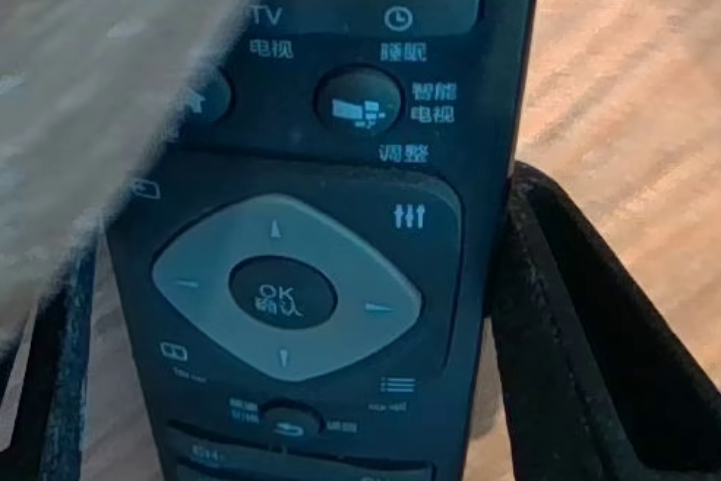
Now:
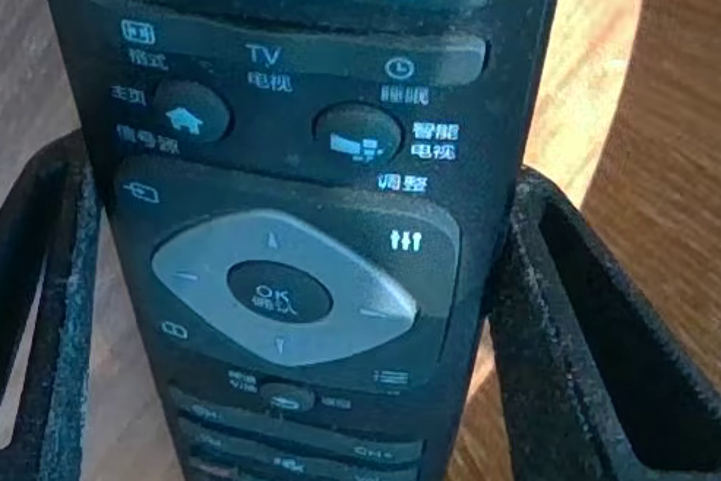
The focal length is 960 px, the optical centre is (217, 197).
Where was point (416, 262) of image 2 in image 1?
on the gripper
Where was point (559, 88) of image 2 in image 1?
out of view
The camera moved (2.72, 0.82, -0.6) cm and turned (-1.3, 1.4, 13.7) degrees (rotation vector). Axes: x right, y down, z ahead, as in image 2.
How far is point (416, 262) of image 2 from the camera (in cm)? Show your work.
Same point in image 1: it moves with the camera, so can't triangulate
Depth by eye ~ 9.8 cm
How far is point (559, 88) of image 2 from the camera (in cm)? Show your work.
Same point in image 1: out of view, so can't triangulate
Depth by eye ~ 19.1 cm
